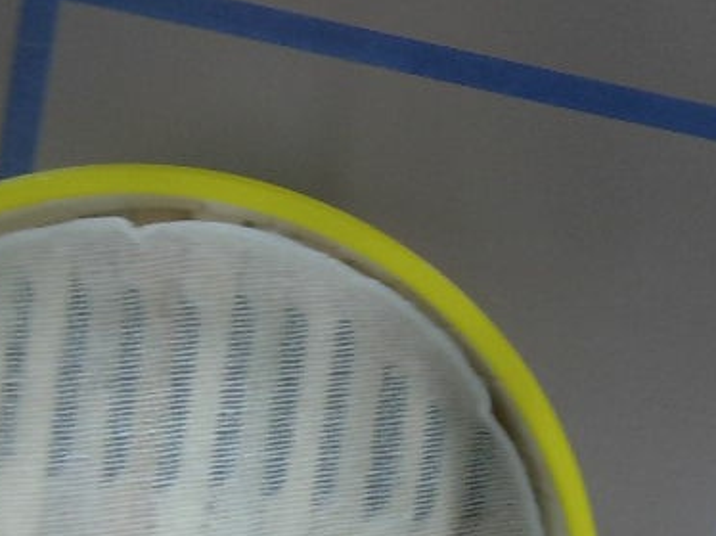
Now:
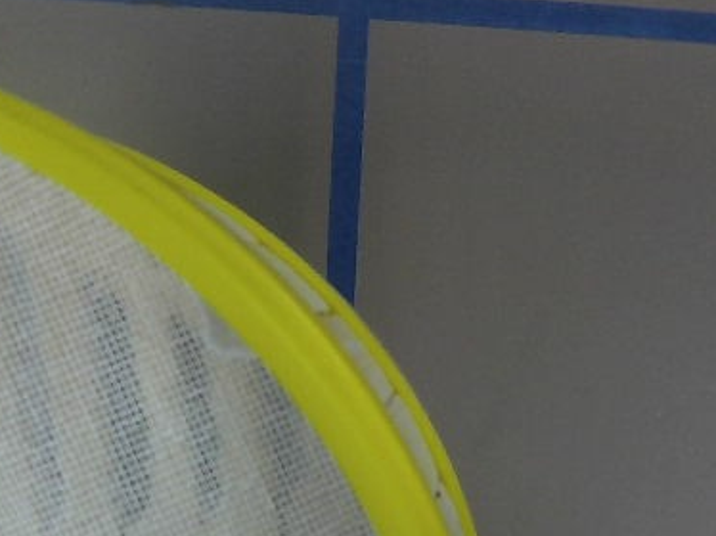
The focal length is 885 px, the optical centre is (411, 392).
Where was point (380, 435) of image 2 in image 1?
moved
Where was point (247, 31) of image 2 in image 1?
out of view
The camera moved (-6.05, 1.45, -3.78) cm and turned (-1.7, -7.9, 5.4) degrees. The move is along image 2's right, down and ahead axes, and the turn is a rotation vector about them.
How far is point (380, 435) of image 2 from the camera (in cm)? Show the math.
Match in image 1: it moved, so can't triangulate
Estimated depth ≈ 12.2 cm
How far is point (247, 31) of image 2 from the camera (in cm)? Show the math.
Match in image 1: out of view, so can't triangulate
Estimated depth ≈ 29.0 cm
